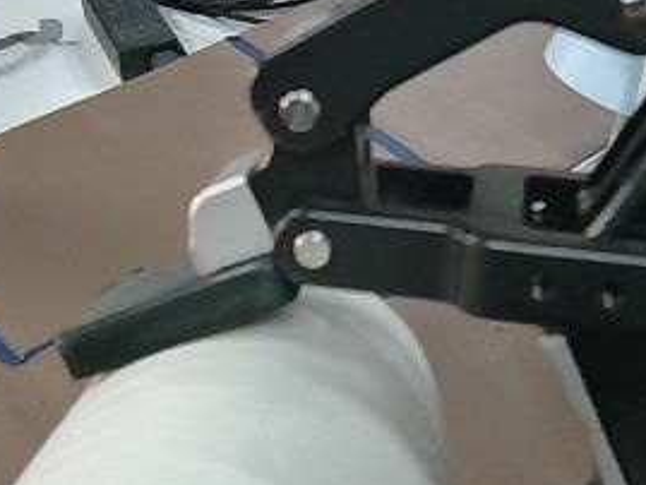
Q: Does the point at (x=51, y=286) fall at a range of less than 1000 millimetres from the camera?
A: yes
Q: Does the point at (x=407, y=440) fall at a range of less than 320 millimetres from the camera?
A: yes
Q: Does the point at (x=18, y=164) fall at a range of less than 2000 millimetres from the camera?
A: yes
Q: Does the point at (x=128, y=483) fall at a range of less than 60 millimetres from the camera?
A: no
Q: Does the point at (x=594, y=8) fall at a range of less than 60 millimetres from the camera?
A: no
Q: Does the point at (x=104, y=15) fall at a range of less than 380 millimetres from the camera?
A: no
